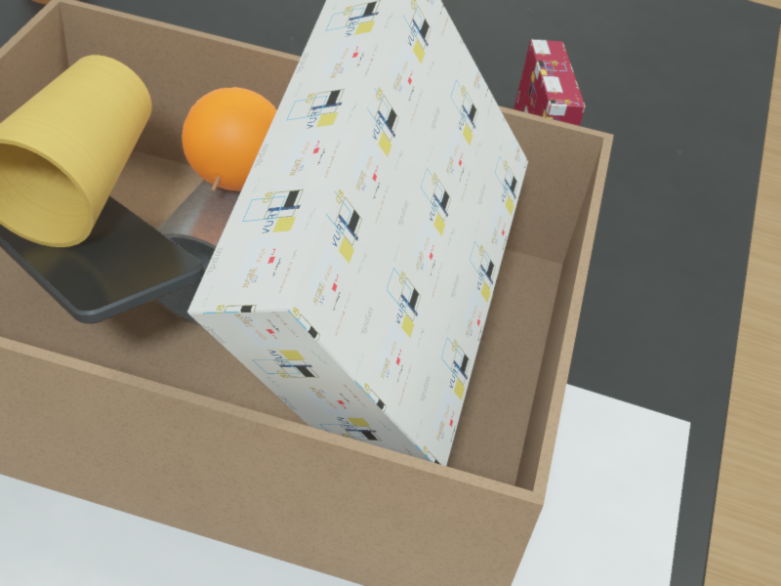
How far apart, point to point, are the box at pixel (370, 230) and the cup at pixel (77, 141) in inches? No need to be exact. 8 inches.
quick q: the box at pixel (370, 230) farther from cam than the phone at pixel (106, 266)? No.
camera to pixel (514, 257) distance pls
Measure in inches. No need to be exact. 29 inches.
